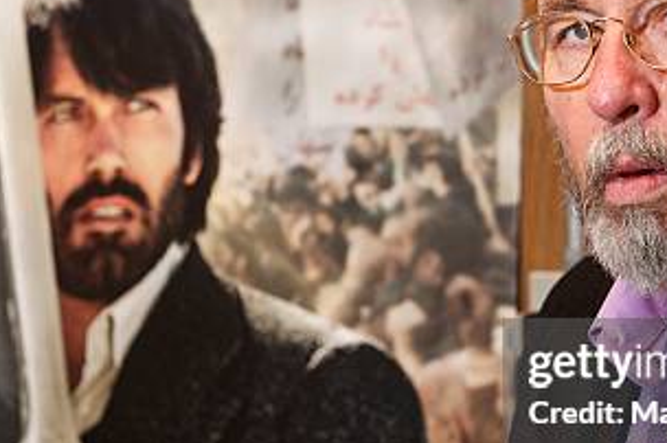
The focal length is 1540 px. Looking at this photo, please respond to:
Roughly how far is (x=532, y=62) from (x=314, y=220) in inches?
26.8

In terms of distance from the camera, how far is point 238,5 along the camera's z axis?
1.77m

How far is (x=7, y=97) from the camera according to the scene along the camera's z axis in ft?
6.06

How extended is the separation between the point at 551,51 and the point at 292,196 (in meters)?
0.74

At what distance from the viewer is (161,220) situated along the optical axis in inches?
71.2

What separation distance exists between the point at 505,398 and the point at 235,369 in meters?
0.32

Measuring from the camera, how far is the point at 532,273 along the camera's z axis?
1667 millimetres

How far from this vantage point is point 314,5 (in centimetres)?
174

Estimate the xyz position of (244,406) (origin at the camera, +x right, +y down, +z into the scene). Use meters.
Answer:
(-0.10, 0.22, 1.80)

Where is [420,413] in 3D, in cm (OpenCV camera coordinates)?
(10, 21, 172)

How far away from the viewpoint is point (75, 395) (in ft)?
6.07

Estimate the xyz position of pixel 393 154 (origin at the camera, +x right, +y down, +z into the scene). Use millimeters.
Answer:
(67, -74, 1715)

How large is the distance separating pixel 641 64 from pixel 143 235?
92 cm

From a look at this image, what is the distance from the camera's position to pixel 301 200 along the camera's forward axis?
1752 mm

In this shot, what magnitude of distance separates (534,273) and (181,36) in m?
0.49

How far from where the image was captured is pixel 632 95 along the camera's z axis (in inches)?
39.3

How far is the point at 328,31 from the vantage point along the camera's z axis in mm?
1739

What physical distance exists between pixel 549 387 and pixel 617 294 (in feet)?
0.33
